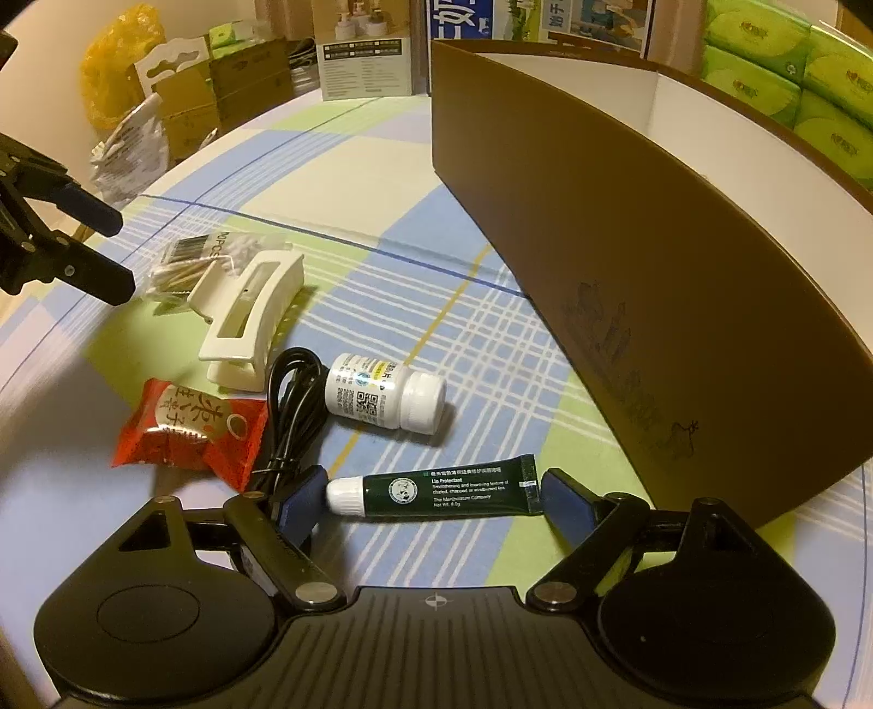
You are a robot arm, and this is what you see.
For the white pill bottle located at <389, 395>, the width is 0.027 m.
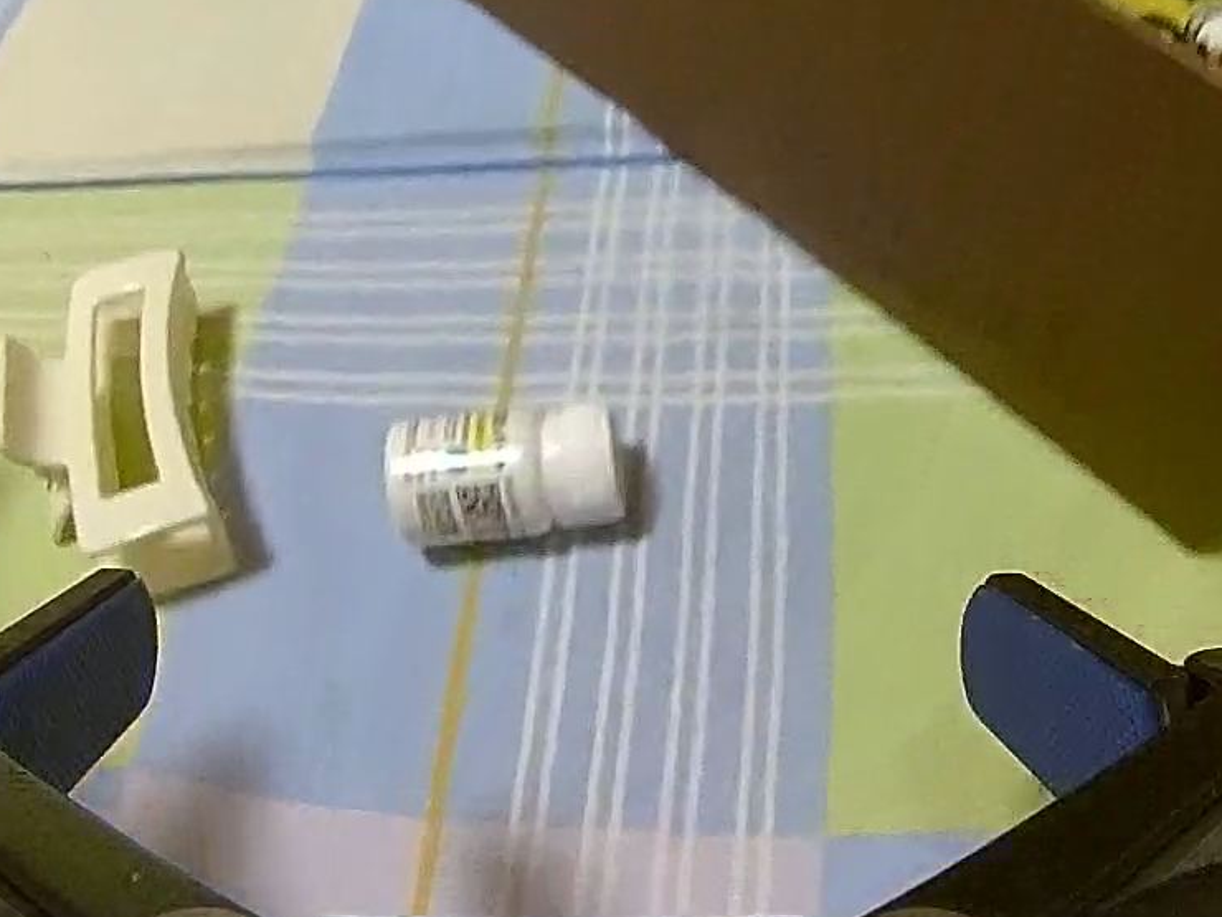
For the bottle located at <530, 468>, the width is 0.027 m.
